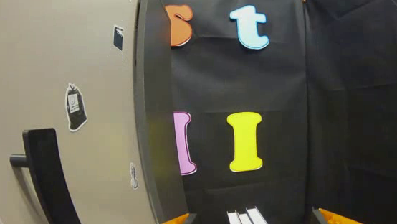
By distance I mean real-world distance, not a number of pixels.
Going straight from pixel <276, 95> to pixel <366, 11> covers 0.571m.
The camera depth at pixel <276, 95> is 0.983m.
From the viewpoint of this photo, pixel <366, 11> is 0.558m away.
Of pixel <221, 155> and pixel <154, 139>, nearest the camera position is pixel <154, 139>.
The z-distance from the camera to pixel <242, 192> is 0.961m.
